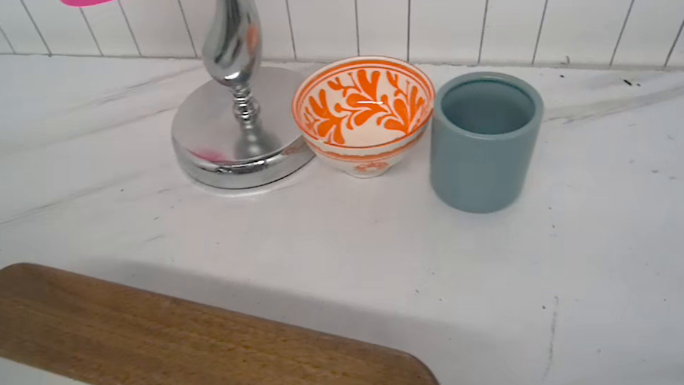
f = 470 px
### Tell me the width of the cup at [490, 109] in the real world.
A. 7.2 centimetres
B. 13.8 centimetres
A. 7.2 centimetres

